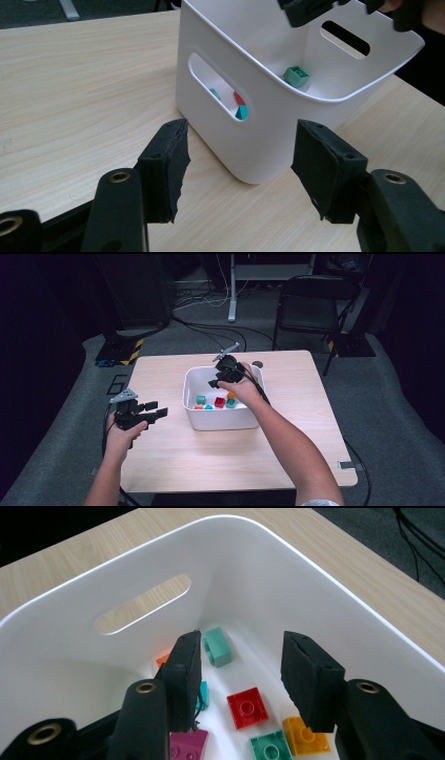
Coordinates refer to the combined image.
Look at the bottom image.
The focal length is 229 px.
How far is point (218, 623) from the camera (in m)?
0.261
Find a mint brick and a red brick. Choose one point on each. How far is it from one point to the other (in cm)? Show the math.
Mint brick: at (217, 646), depth ≈ 23.7 cm
Red brick: at (249, 708), depth ≈ 22.0 cm
Gap across the image ≈ 6.7 cm
Depth gap = 23.7 − 22.0 = 1.7 cm
Straight-line distance = √(gap across the image² + depth gap²) = √(6.7² + 1.7²) = 6.9 cm
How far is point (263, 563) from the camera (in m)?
0.166
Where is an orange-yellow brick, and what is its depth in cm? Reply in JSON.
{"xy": [301, 735], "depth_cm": 20.0}
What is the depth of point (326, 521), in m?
0.369
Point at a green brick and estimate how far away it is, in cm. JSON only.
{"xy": [272, 745], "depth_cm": 19.6}
